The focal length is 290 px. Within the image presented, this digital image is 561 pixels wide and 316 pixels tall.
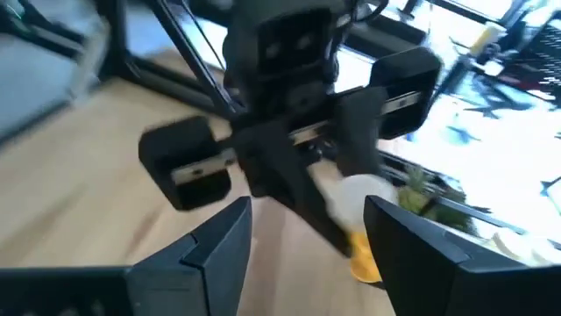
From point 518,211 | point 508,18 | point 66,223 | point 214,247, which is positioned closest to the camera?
point 214,247

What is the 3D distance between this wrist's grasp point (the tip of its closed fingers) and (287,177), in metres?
0.049

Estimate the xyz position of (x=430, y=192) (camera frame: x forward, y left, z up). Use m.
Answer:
(0.446, -0.227, -0.054)

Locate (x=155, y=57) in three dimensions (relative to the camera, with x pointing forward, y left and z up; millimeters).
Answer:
(620, 287, 220)

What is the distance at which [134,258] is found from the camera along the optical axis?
32.8 cm

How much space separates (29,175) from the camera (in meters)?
0.360

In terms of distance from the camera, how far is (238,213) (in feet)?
0.287

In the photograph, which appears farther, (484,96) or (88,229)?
(484,96)

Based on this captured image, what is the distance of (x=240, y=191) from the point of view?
443 millimetres

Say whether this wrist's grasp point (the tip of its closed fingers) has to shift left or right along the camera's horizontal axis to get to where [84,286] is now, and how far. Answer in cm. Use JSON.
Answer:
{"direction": "left", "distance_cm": 3.6}

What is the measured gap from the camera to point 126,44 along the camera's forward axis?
20.16 inches

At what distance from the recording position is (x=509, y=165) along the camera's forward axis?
2607 millimetres

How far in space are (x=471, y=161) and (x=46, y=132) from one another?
2.802 metres

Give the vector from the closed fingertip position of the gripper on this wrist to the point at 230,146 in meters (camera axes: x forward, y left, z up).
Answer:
(0.064, 0.045, 0.026)

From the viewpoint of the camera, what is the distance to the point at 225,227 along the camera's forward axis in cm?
7.7

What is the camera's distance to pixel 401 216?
86 millimetres

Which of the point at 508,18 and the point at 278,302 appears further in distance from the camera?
the point at 508,18

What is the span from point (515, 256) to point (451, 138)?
2785 mm

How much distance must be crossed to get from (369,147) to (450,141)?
2.813m

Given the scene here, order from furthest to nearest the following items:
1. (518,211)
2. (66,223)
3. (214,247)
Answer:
1. (518,211)
2. (66,223)
3. (214,247)

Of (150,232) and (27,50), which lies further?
(27,50)

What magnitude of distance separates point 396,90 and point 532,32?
82.45 inches

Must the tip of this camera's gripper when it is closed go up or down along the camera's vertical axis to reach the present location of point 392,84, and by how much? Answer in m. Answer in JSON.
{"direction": "up", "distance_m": 0.070}

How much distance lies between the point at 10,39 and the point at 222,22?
474 mm

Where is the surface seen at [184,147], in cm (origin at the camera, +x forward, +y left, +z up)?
(17.0, 6.1, 0.6)

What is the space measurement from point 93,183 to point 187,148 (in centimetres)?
29.3

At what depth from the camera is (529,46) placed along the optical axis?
1651mm
